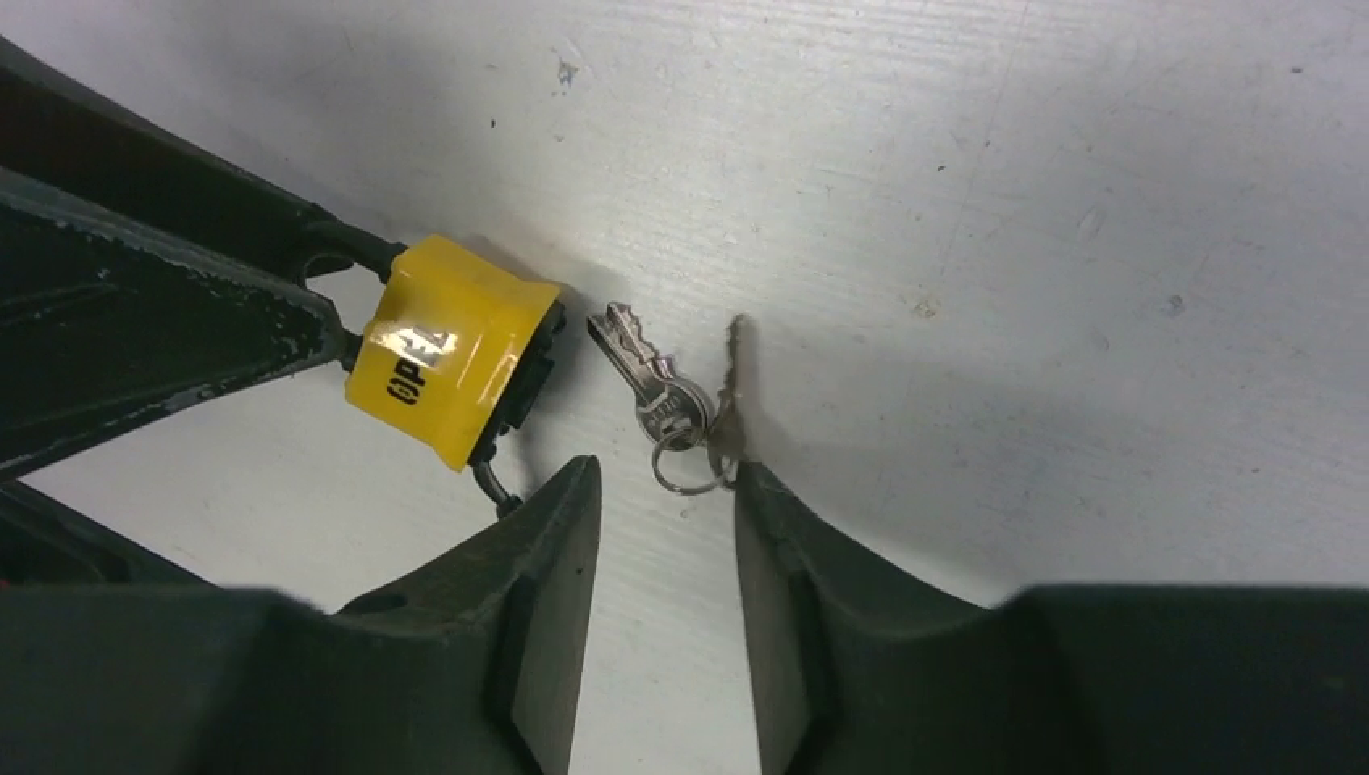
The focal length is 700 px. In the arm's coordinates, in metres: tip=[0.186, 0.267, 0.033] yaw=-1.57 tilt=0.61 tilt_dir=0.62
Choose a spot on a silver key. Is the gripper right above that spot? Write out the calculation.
Silver key: at (672, 402)
Spot straight below the gripper: (706, 424)
Offset right in the picture ≈ -0.009 m
Offset up in the picture ≈ 0.005 m
Picture right, in the arm's axes = (cos(yaw), sin(yaw)) = (cos(-1.57), sin(-1.57)) = (0.001, -1.000)
Picture up, in the arm's axes = (-sin(yaw), cos(yaw)) = (1.000, 0.001)
Move = offset right × picture right + offset up × picture up = -0.009 × (0.001, -1.000) + 0.005 × (1.000, 0.001) = (0.005, 0.009) m
Goal = tip + move = (0.186, 0.267) + (0.005, 0.009) = (0.191, 0.276) m
Distance to move = √(0.005² + 0.009²) = 0.010 m
Lined up (within 0.02 m)? 0.010 < 0.02, so yes
